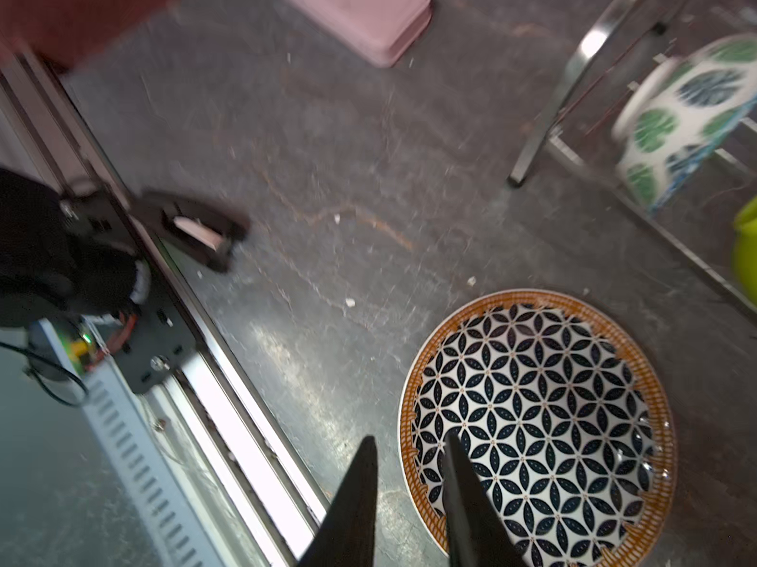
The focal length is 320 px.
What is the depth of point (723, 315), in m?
0.280
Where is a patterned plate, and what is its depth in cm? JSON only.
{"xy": [528, 376], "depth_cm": 26.1}
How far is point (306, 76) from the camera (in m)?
0.344
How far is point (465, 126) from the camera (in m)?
0.325
